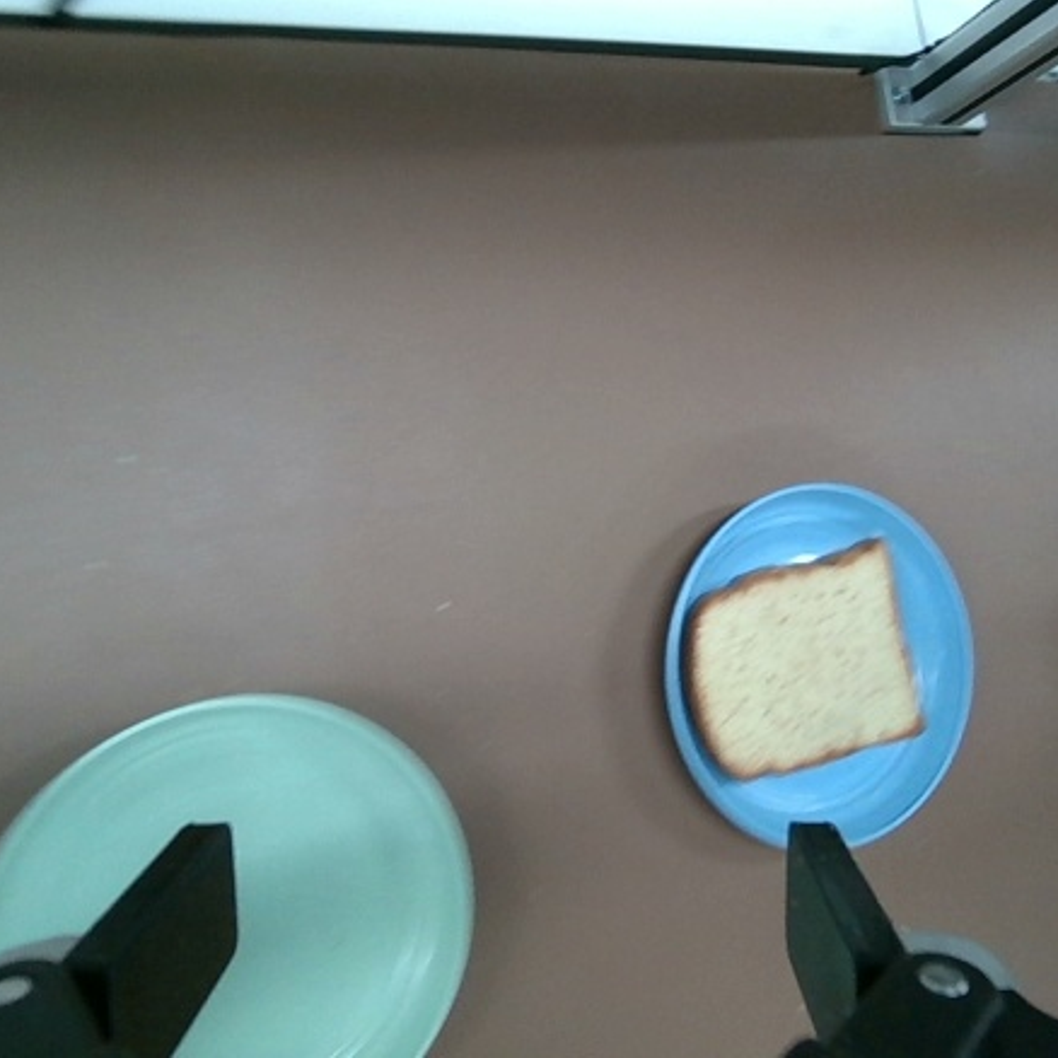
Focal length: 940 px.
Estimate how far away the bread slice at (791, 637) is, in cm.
51.2
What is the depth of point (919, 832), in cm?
55.7
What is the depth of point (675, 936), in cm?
49.3
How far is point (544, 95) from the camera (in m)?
0.52
